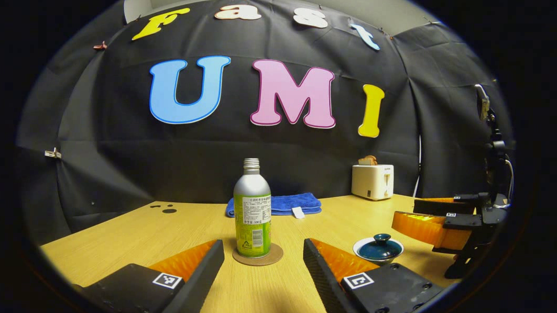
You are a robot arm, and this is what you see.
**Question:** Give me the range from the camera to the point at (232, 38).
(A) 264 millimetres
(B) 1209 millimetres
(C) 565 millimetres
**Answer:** C

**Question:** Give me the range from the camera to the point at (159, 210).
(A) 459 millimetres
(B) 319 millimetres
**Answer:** A

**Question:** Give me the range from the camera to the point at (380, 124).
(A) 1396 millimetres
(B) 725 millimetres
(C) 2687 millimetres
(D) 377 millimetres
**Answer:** B

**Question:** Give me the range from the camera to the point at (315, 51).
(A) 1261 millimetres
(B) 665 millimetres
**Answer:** B

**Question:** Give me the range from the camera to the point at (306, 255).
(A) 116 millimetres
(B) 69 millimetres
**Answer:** A

